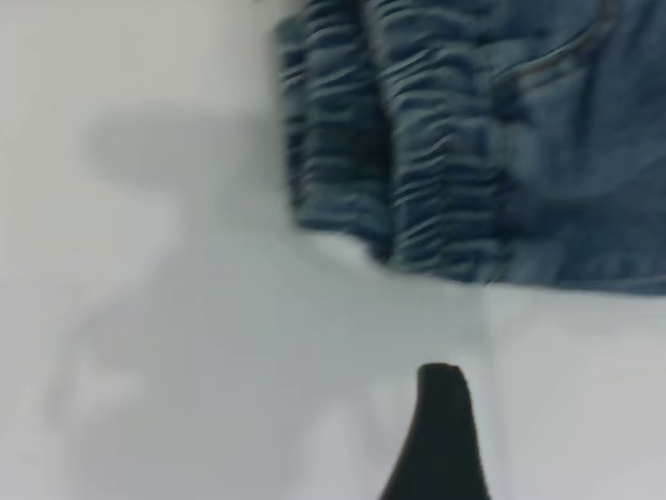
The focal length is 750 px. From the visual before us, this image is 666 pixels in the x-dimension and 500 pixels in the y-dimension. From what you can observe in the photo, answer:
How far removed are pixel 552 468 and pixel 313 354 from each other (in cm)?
10.2

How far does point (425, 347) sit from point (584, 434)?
0.071 m

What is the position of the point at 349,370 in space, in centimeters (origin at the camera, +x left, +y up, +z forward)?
(-0.6, -4.5, 28.3)

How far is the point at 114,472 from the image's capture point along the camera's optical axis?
0.901 ft

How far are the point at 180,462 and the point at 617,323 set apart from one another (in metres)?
0.173

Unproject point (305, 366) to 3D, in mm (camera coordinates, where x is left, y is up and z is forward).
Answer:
(10, -44, 282)

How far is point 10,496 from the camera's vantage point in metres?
0.269

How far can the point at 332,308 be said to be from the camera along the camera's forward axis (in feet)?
0.934

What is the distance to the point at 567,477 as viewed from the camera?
29.0 centimetres

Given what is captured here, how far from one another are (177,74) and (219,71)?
16 millimetres

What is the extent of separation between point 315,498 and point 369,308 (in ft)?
0.237

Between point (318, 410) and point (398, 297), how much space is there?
52 mm

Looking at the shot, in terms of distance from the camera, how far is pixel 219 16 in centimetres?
29.4

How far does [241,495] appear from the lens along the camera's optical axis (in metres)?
0.277

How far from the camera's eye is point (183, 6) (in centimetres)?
29.3

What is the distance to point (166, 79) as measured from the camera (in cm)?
29.0

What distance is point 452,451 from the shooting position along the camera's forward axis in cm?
9.7

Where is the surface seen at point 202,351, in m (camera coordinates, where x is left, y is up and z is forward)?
(0.048, -0.037, 0.278)
